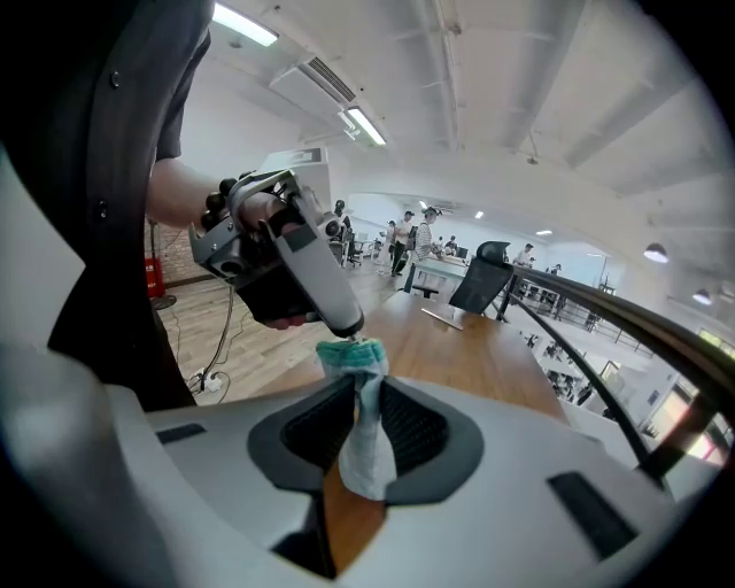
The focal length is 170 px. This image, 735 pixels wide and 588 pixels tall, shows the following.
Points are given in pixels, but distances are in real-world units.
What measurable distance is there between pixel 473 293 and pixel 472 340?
81.4 cm

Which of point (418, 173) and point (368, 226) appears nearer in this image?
point (418, 173)

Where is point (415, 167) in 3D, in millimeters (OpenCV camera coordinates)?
(1166, -2978, 3609)

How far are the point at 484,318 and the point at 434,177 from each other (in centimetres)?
407.9

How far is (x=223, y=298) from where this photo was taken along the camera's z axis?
204.0 cm

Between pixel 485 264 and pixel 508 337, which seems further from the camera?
pixel 485 264

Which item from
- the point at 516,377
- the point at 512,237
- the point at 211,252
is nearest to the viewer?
the point at 211,252

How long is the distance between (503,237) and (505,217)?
1.676 ft

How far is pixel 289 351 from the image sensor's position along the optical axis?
1.426m

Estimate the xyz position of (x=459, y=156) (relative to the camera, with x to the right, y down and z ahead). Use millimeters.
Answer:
(2105, -3017, 3072)

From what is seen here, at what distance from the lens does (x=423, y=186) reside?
3717mm

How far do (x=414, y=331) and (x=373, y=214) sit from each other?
4900mm

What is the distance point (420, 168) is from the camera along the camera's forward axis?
3.559 meters

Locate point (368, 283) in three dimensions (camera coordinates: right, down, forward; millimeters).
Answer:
(20, -139, 3648)

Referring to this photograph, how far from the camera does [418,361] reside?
385mm

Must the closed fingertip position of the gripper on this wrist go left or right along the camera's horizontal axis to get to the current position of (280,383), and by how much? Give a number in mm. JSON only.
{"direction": "left", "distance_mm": 146}

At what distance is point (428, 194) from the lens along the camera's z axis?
146.88 inches

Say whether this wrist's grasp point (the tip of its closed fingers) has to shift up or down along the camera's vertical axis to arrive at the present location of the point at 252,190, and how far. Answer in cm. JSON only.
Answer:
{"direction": "up", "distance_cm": 12.1}

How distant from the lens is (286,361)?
1318mm

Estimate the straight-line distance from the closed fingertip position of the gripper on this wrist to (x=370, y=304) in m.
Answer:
2.557

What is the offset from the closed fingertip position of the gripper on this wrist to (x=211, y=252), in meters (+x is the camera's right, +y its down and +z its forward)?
(-0.111, -0.082, -0.002)

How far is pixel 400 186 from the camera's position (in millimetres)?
3954

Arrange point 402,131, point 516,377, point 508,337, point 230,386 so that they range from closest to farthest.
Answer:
point 516,377
point 508,337
point 230,386
point 402,131

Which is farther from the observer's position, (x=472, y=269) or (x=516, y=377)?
(x=472, y=269)

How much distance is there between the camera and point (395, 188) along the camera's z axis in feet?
13.197

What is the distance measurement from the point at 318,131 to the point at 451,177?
10.139ft

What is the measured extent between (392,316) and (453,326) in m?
0.233
